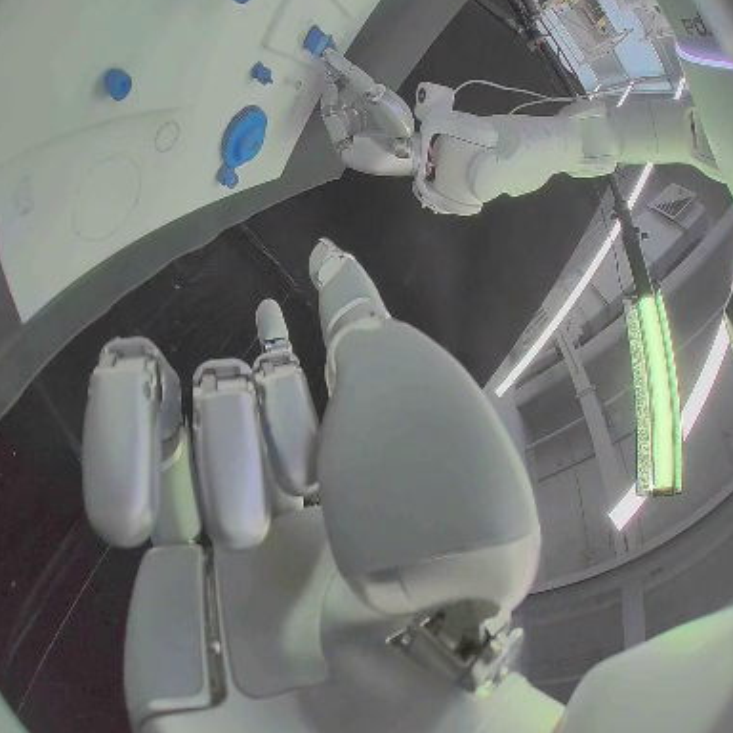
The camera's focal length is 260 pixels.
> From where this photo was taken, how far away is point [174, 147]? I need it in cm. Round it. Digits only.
15
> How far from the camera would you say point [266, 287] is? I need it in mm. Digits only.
886
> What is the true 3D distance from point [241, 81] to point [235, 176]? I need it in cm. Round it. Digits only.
9
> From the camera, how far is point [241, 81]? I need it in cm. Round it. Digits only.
16
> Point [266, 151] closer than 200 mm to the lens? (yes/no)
no
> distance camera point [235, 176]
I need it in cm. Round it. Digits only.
24
